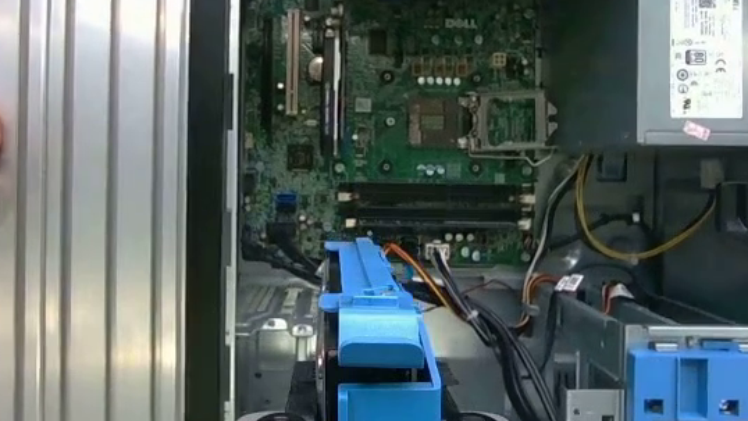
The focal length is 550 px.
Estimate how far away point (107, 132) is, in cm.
47.9
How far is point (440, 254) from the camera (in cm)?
43.0
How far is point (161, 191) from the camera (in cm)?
48.2
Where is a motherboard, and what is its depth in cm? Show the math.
Pixel: (395, 120)
Edge pixels: (386, 240), (398, 0)
Span in the image = √((398 - 386)² + (240 - 0)²) = 240 px
Physical span ≈ 20.1 cm
Distance from the camera = focal length × physical span / span in the image = 550 × 20.1 / 240 = 46.1 cm
